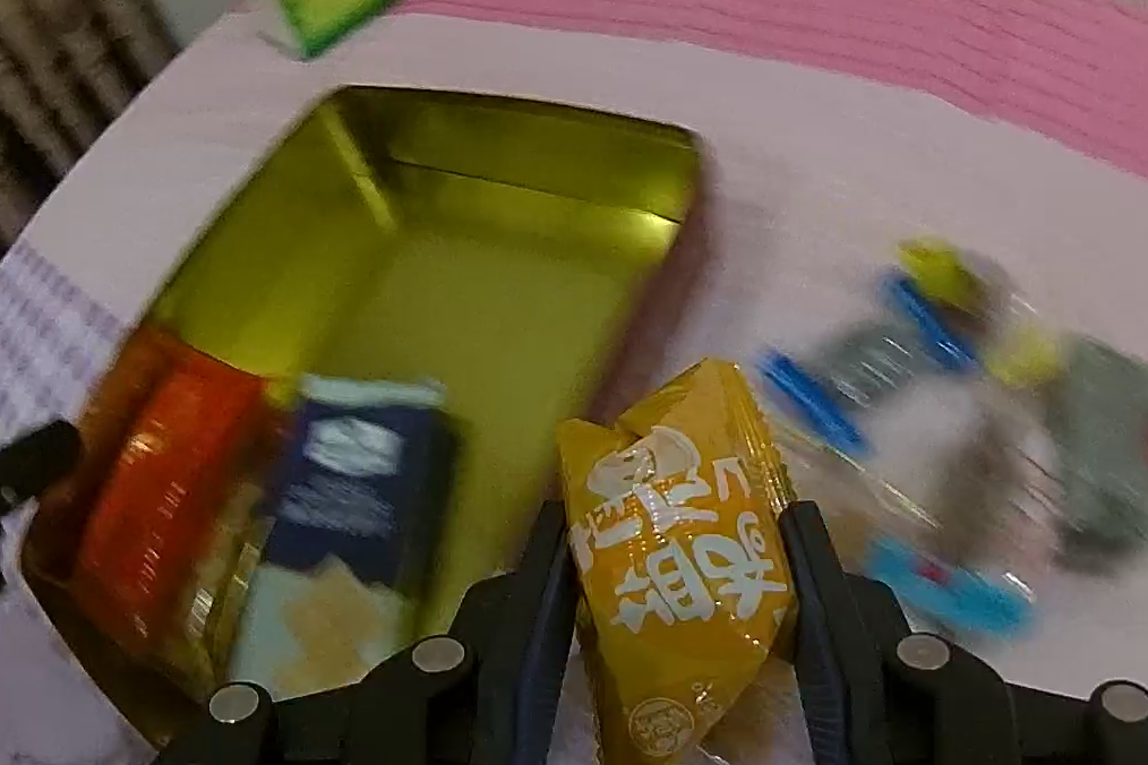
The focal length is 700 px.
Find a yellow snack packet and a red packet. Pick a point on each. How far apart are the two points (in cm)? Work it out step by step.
Yellow snack packet: at (684, 538), depth ≈ 10.0 cm
Red packet: at (174, 481), depth ≈ 18.2 cm
Gap across the image ≈ 16.6 cm
Depth gap = 18.2 - 10.0 = 8.2 cm
Distance = √(gap across the image² + depth gap²) = √(16.6² + 8.2²) = 18.5 cm
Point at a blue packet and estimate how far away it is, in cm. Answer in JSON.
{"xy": [356, 492], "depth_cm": 19.2}
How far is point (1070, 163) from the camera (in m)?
0.26
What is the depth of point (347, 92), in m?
0.25
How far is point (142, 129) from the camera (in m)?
0.37
